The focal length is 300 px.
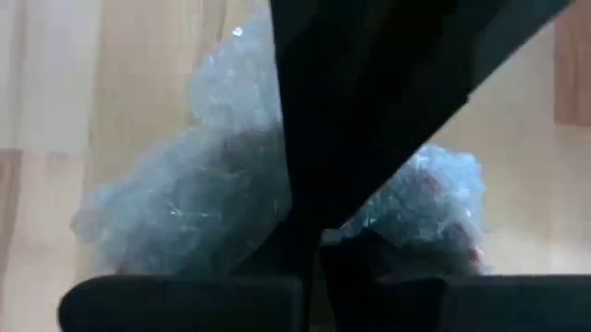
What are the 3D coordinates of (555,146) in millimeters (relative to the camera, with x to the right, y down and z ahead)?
(129, -10, 147)

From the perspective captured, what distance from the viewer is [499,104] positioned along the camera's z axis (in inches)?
5.66

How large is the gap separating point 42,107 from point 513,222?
0.736 feet

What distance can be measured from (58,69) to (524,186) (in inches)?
8.73

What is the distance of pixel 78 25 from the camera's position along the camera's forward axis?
0.13 meters

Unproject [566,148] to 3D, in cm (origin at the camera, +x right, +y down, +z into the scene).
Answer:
(13.5, -0.9, 14.8)

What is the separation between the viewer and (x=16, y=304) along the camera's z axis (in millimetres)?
128

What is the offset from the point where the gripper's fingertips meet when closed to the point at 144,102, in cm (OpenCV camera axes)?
(-7.7, -4.7, 2.1)

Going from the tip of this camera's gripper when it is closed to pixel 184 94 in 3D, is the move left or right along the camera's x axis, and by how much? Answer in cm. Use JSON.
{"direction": "left", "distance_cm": 6.0}

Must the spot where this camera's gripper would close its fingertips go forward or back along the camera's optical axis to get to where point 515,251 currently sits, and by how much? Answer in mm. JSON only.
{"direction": "forward", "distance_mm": 40}

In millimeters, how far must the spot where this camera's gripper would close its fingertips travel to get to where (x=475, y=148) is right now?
88

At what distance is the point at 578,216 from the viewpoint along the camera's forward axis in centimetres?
15.1

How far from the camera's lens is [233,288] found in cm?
3.5

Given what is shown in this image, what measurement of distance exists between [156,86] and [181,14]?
33 mm

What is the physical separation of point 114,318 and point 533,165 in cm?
17.9

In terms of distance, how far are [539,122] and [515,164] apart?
0.02 m

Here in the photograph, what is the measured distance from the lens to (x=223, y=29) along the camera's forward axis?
0.13m

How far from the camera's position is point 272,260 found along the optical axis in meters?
0.06

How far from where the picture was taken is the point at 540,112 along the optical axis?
14.6 centimetres

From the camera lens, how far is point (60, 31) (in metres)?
0.13

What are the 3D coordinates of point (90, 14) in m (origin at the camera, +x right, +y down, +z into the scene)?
(-0.088, -0.066, 0.127)

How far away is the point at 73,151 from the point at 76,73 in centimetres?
3.4
